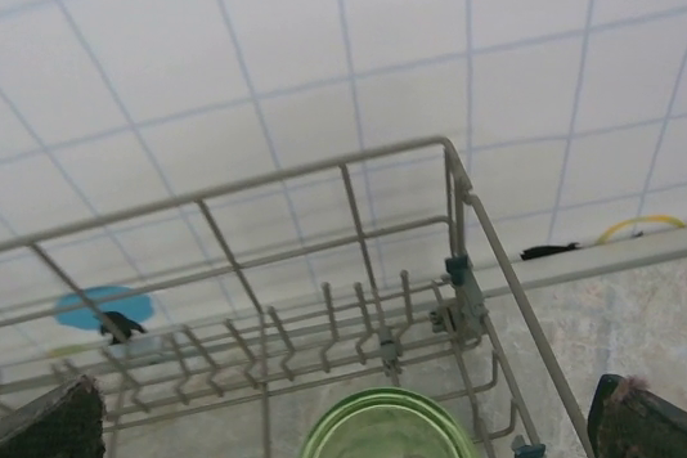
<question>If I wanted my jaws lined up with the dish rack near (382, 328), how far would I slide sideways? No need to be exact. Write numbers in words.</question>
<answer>right by three centimetres</answer>
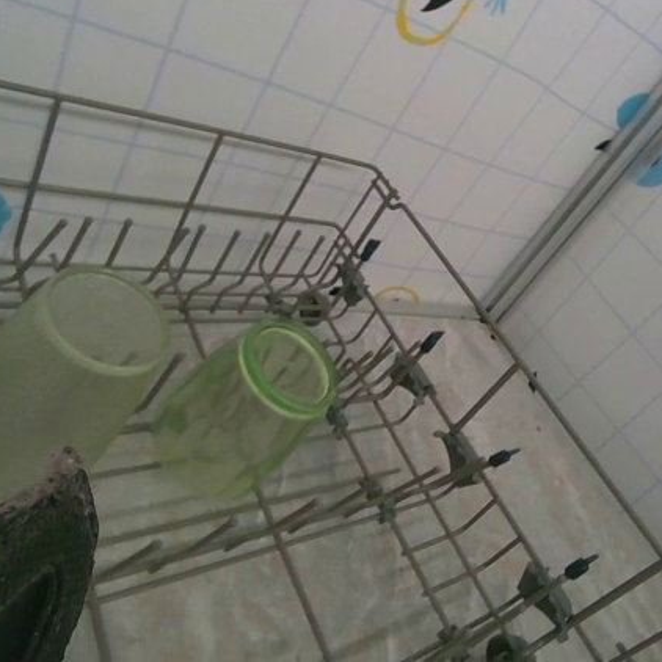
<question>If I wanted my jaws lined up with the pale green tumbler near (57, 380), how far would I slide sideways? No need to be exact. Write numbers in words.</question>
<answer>left by thirteen centimetres</answer>
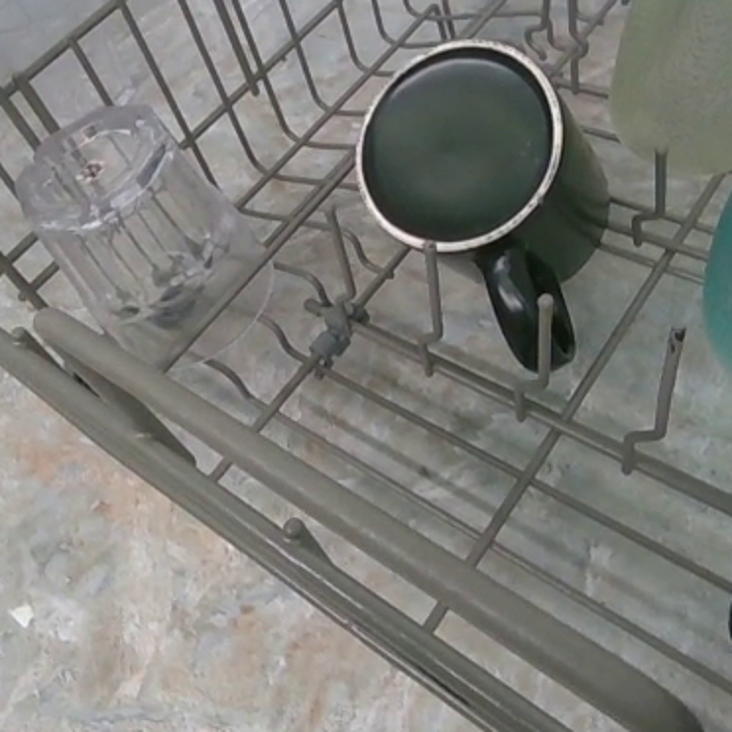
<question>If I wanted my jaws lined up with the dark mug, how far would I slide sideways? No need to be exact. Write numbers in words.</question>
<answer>right by four centimetres</answer>
